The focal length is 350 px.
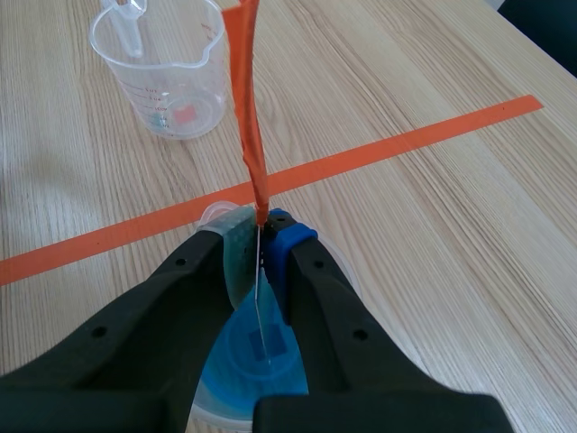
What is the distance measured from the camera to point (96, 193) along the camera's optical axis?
11.01 inches

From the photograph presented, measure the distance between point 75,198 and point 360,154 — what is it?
23.6cm

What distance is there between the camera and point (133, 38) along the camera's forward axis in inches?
11.03

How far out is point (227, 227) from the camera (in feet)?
0.349

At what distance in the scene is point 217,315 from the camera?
103mm

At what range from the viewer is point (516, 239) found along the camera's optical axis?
0.887ft

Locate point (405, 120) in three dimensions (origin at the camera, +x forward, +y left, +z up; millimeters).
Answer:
(327, -103, 88)

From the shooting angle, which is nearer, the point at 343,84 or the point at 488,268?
the point at 488,268

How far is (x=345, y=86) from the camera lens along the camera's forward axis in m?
0.347

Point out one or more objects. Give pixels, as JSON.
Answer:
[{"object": "orange handle", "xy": [245, 89]}]

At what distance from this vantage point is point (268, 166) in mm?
297

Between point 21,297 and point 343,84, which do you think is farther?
point 343,84

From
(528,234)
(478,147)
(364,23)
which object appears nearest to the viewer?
(528,234)

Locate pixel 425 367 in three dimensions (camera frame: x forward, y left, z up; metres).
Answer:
(0.224, -0.084, -0.098)

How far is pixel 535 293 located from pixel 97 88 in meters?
0.412

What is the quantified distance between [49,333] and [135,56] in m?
0.218

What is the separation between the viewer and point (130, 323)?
0.221 feet

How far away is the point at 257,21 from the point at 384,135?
20.7 cm
